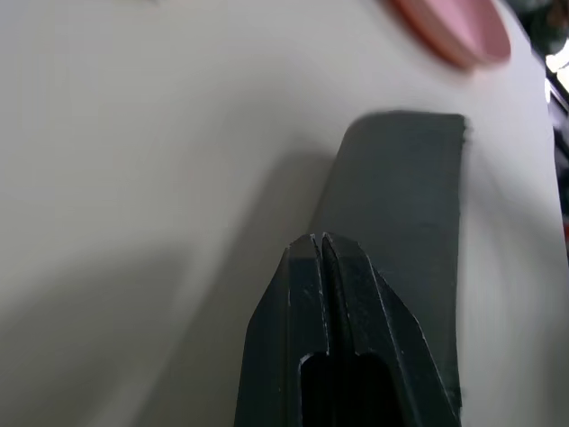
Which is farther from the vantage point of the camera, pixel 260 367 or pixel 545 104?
pixel 545 104

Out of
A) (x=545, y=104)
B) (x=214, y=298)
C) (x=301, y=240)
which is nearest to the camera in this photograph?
(x=301, y=240)

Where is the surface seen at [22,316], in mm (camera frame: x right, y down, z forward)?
(-64, 25, 87)

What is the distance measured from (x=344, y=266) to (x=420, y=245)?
5.1 cm

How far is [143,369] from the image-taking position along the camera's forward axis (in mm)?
97

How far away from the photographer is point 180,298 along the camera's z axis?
110 millimetres

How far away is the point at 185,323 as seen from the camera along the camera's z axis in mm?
108

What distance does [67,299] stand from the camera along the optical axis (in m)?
0.093

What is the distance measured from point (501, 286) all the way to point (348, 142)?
0.516 feet

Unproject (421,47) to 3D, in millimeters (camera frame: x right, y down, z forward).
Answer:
(117, -143, 302)

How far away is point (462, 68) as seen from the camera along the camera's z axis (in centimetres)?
34.0

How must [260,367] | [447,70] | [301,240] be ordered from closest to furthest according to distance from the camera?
[260,367] → [301,240] → [447,70]

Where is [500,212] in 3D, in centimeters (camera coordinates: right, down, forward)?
(16.7, -0.1, 27.3)

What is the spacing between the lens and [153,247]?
0.365 ft

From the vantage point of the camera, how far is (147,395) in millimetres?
95

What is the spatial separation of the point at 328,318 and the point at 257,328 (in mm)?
13

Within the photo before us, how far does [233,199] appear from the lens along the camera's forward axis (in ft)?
0.445

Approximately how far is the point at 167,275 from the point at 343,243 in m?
0.058

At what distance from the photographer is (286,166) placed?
0.516ft

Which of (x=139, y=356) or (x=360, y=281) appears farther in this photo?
(x=139, y=356)

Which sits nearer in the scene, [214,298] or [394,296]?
[394,296]

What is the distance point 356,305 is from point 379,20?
0.276m

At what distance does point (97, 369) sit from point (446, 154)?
0.444ft
